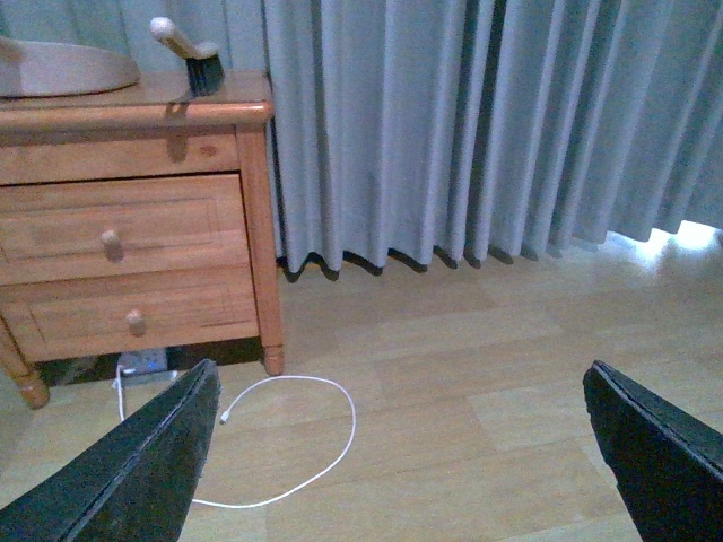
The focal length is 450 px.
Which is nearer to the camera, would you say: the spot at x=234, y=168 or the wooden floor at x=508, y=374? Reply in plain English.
Looking at the spot at x=234, y=168 and the wooden floor at x=508, y=374, what sits nearer the lens is the spot at x=234, y=168.
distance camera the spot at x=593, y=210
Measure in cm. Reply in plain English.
The depth of the spot at x=593, y=210 is 101.2cm.
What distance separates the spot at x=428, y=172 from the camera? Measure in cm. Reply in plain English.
Seen from the camera, the spot at x=428, y=172 lies at a depth of 94.7cm.
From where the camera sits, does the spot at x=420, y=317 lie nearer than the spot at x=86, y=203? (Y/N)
N
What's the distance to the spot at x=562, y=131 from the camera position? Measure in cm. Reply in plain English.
Seen from the camera, the spot at x=562, y=131 lies at a depth of 93.6cm.
